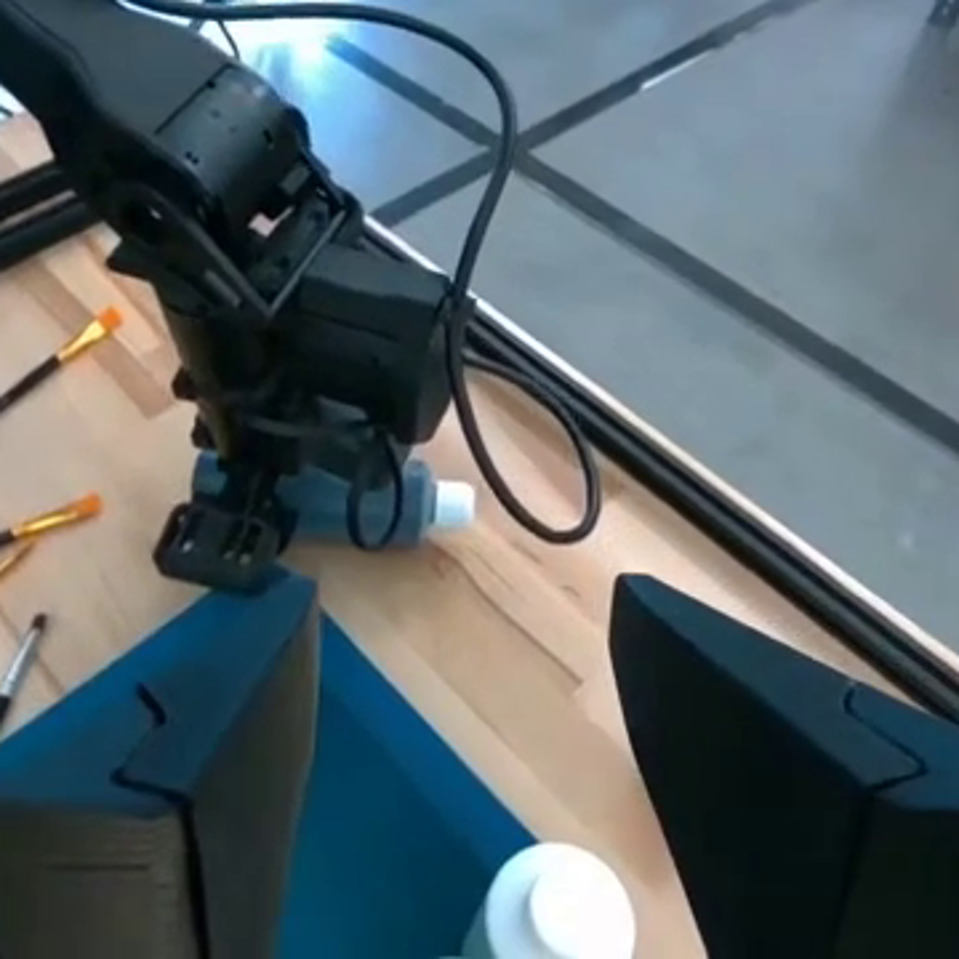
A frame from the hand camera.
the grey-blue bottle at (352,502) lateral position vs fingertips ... 4 centimetres left
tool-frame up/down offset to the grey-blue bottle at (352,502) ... 12 centimetres down
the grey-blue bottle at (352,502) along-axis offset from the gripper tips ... 33 centimetres
